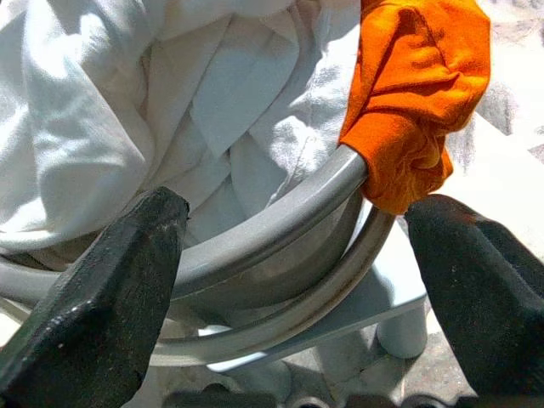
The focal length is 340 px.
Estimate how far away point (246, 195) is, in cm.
18.3
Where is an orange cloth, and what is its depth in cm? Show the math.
Pixel: (416, 102)
Endpoints: (350, 93), (472, 113)
Size in pixels = sqrt((472 - 350)^2 + (113 - 93)^2) = 124 px
True size ≈ 5.1 cm
Depth = focal length * true size / size in pixels = 340 * 5.1 / 124 = 14.0 cm
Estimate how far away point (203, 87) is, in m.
0.161
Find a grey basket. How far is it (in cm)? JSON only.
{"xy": [280, 217], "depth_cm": 12.7}
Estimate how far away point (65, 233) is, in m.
0.154
